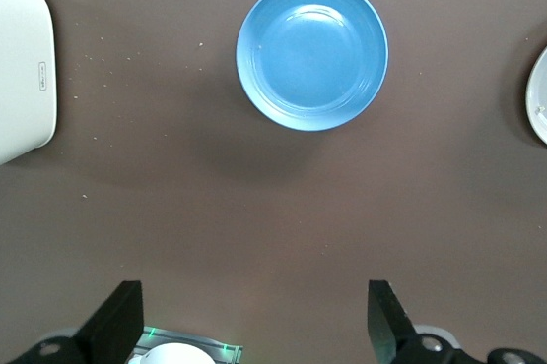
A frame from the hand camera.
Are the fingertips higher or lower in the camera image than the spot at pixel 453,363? higher
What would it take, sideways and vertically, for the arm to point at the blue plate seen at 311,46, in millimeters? 51 mm to the right, 162 mm up
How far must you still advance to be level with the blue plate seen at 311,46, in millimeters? approx. 365 mm
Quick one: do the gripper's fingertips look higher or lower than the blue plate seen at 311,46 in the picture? lower
